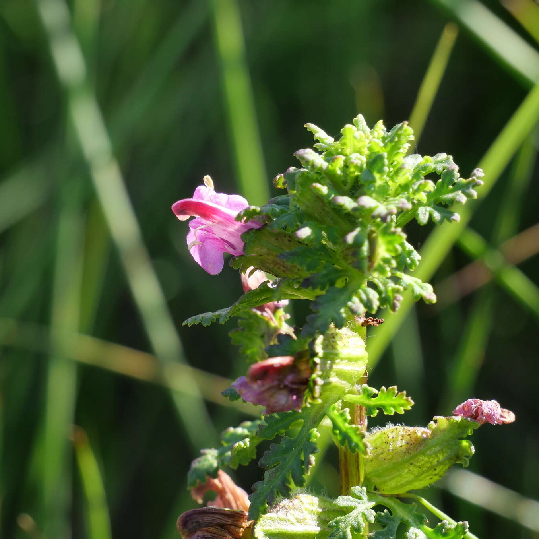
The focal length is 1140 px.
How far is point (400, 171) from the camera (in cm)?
11.3
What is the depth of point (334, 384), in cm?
11.1
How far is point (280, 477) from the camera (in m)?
0.11
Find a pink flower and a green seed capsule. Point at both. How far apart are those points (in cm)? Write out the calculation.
Pink flower: pixel (213, 225), depth ≈ 11.9 cm
Green seed capsule: pixel (416, 454), depth ≈ 11.4 cm
Gap across the image ≈ 3.1 cm
Depth gap = 11.9 − 11.4 = 0.5 cm
Total distance = √(gap across the image² + depth gap²) = √(3.1² + 0.5²) = 3.1 cm
